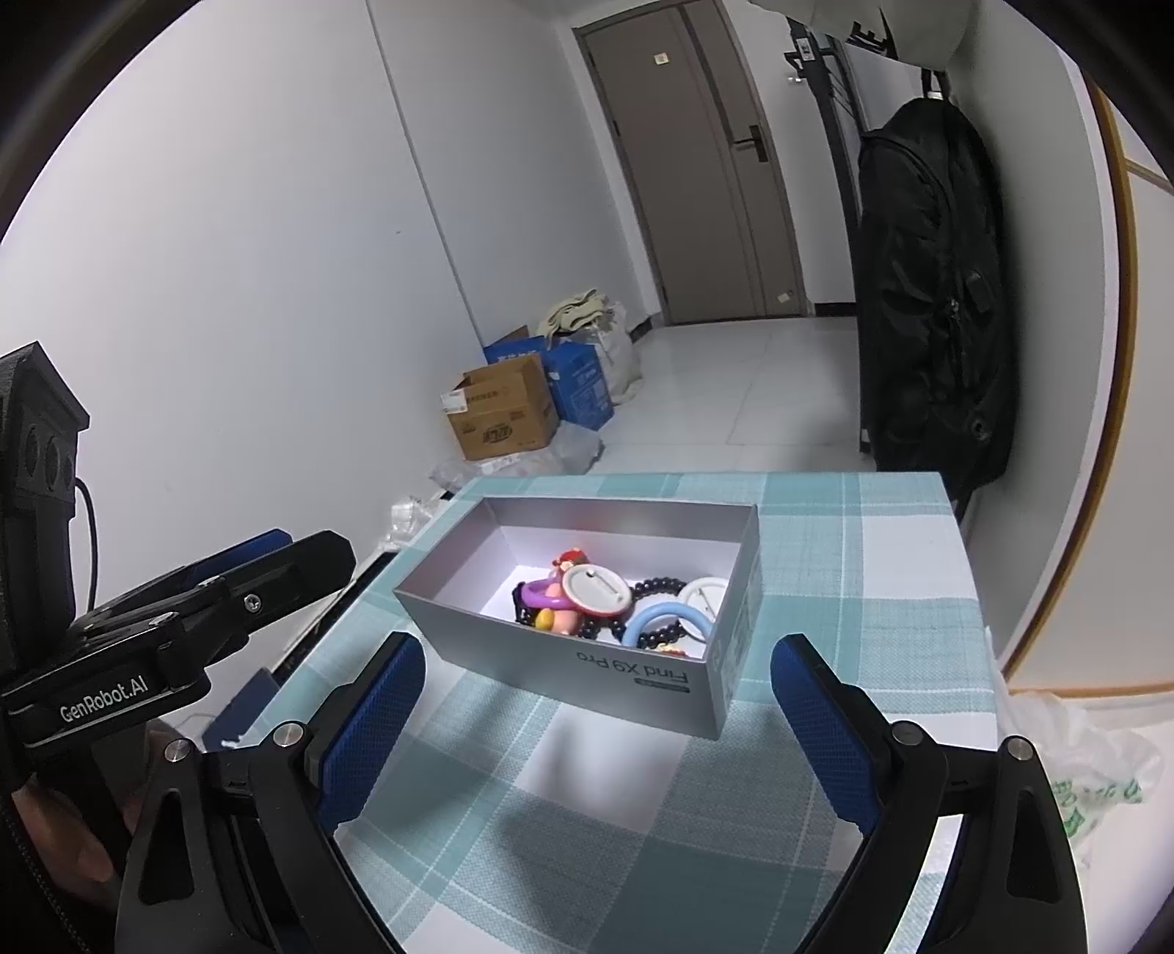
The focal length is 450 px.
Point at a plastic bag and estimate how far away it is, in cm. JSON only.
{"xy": [572, 452], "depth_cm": 125.9}
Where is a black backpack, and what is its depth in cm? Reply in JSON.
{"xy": [939, 379], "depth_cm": 33.4}
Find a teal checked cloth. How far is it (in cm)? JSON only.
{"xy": [527, 823], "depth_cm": 16.7}
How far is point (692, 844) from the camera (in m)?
0.142
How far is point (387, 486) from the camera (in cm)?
113.0
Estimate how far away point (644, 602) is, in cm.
26.7
